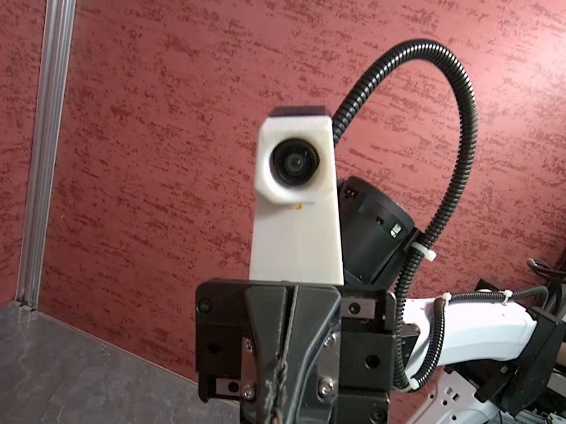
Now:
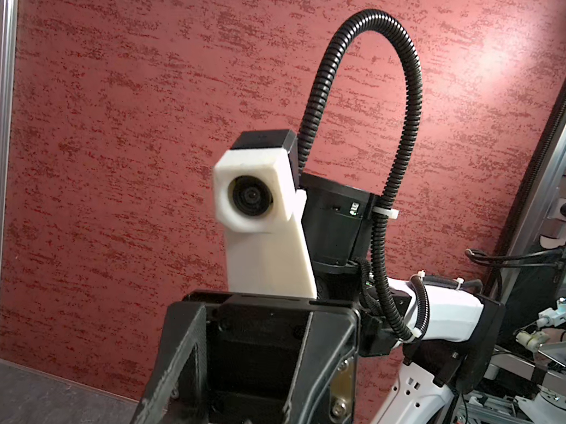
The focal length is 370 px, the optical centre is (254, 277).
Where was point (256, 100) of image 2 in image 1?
[316, 76]
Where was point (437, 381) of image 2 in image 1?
[479, 396]
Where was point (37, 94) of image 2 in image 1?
[93, 53]
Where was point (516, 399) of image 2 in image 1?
[550, 417]
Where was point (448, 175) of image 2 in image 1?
[517, 175]
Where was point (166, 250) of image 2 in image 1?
[207, 225]
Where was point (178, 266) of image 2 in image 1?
[218, 242]
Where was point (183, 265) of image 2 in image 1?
[223, 242]
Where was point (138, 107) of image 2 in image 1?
[193, 75]
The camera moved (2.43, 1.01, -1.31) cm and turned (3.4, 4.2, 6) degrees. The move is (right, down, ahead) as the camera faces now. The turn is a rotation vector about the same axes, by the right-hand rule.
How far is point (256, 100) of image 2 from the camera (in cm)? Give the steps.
Match in image 1: (316, 76)
Lens distortion: small, but non-square pixels can throw off triangulation
Estimated depth ≈ 68.7 cm
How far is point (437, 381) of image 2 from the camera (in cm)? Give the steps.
Match in image 1: (479, 396)
Lens distortion: small, but non-square pixels can throw off triangulation
Estimated depth ≈ 47.5 cm
